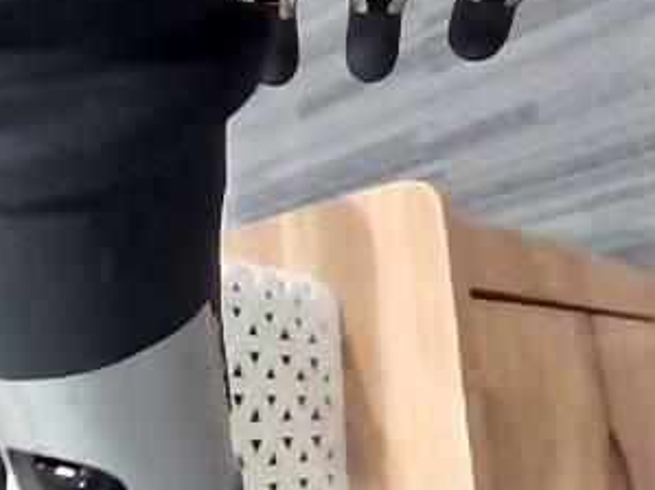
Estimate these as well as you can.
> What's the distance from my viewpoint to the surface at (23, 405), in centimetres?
about 6.0 centimetres
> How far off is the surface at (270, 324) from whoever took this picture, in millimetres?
about 233 millimetres
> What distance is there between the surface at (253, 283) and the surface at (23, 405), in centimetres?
about 17.1 centimetres
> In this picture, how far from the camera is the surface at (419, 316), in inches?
about 9.6 inches
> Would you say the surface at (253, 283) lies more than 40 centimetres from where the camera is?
no
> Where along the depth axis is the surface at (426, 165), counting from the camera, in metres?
about 0.775 metres
